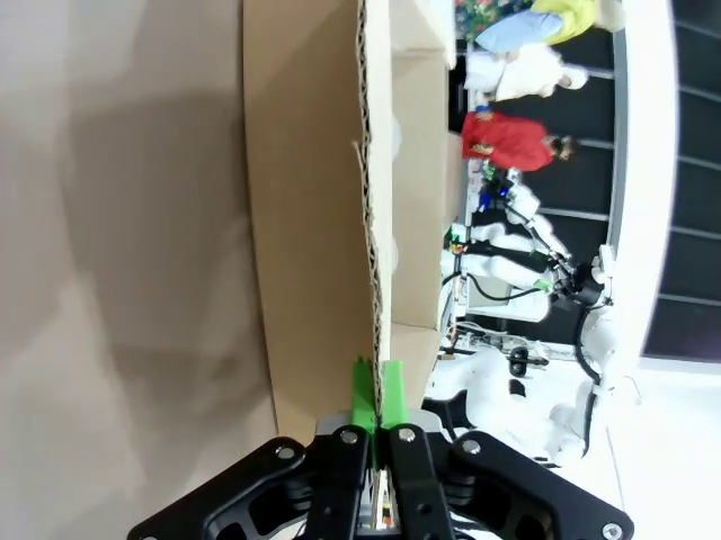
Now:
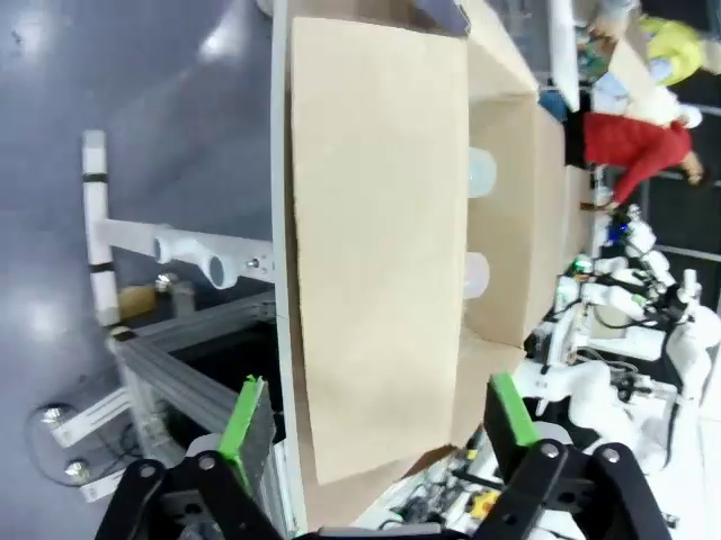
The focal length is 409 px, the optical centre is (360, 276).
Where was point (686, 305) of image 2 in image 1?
[603, 286]
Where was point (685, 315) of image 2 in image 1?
[601, 298]
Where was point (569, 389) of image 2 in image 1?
[463, 385]
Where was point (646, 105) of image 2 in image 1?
[525, 67]
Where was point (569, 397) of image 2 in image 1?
[464, 394]
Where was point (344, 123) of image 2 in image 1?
out of view
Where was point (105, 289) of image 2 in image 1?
out of view
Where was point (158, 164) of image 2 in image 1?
out of view
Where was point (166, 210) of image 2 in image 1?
out of view
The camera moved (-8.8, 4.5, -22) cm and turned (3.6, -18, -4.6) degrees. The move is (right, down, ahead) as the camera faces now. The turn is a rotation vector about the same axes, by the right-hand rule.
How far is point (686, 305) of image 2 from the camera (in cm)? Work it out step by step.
Match in image 1: (603, 286)
Lens distortion: too large to triangulate
Depth: about 80.4 cm
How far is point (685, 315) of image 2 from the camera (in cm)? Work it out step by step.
Match in image 1: (601, 298)
Lens distortion: too large to triangulate
Depth: about 81.9 cm
